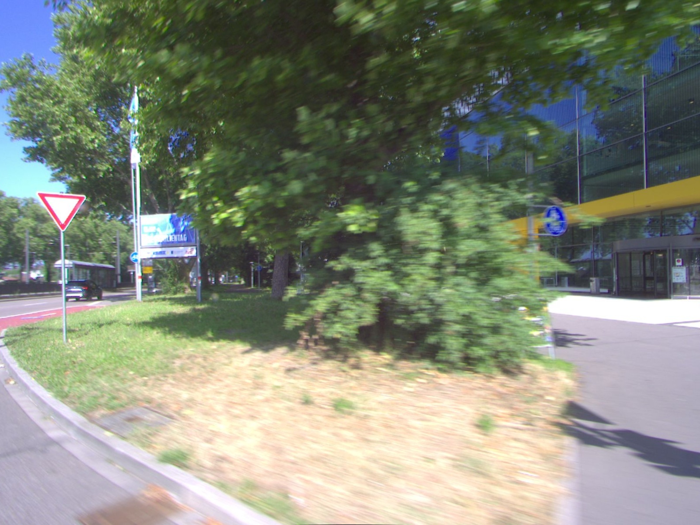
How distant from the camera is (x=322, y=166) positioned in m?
5.54

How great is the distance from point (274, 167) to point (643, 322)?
538 inches

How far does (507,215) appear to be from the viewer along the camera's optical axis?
21.6 ft

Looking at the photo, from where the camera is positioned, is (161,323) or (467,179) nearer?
(467,179)

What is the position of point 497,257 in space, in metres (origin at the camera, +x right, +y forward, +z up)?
(1.91, 5.59, 0.05)

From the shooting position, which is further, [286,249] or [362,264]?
[286,249]

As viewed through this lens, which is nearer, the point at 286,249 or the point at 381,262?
the point at 381,262

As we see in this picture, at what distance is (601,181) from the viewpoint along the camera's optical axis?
49.2 m

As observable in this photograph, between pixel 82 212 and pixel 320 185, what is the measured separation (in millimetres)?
6400

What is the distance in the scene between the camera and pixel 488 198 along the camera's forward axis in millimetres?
5851

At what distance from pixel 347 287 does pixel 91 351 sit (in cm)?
526

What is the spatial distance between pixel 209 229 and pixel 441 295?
4158 millimetres

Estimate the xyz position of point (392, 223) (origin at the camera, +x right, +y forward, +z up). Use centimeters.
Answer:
(56, 572, 50)

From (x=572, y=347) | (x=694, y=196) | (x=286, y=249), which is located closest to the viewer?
(x=286, y=249)

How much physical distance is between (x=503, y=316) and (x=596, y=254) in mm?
24586

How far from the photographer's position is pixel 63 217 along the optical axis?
879cm

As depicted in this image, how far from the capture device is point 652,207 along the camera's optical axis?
21.0m

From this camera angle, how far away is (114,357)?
6943 mm

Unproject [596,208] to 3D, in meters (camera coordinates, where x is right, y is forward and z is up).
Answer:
(13.47, 23.67, 2.87)

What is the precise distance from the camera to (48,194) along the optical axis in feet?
28.4

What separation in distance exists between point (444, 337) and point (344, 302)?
136cm

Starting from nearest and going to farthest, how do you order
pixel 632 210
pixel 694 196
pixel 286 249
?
pixel 286 249 < pixel 694 196 < pixel 632 210

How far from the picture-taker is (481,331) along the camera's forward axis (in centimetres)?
524
